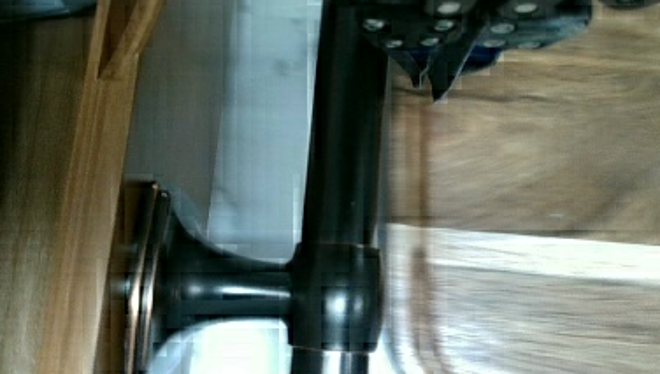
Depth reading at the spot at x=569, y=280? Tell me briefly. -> About 21.7 cm from the camera.
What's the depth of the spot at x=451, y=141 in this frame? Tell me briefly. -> I'd say 22.6 cm.
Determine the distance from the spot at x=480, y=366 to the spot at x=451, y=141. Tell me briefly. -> 9.0 cm or so.
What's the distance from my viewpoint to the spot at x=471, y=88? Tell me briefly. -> I'd say 23.0 cm.
